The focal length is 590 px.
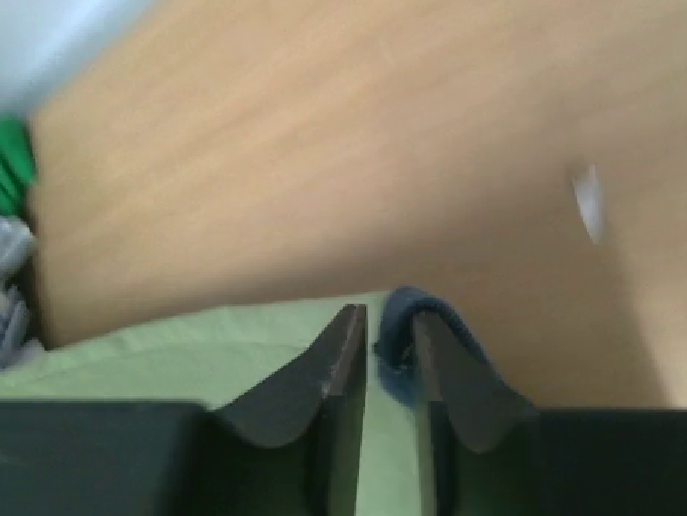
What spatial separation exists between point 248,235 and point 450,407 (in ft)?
0.851

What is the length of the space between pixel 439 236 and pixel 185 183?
0.581 ft

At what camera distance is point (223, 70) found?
1.075 ft

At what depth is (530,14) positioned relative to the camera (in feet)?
0.704

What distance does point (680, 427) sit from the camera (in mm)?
33

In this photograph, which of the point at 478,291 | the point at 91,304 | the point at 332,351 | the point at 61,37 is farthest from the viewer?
the point at 91,304

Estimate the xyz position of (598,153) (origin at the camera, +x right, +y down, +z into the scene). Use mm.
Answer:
(92, -38, 205)

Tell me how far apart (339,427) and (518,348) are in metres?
0.167

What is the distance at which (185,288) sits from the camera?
0.375 meters

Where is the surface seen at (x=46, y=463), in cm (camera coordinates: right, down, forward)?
(-1.7, 1.1, 3.5)

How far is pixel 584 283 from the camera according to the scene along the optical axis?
21.3cm

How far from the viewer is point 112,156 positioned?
409 mm

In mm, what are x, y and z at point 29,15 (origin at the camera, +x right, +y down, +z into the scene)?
(-202, -156, 396)

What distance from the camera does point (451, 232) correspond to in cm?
24.8

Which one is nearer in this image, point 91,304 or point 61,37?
point 61,37

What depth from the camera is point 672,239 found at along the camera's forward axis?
7.56 inches

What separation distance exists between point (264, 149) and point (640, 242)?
0.193m

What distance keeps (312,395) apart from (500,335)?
166 mm

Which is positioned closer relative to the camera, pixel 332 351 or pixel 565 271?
pixel 332 351

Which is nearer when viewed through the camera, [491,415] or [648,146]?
[491,415]

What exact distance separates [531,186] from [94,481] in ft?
0.693

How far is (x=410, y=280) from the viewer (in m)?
0.265

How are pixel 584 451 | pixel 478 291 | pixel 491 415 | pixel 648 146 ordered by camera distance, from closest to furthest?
1. pixel 584 451
2. pixel 491 415
3. pixel 648 146
4. pixel 478 291
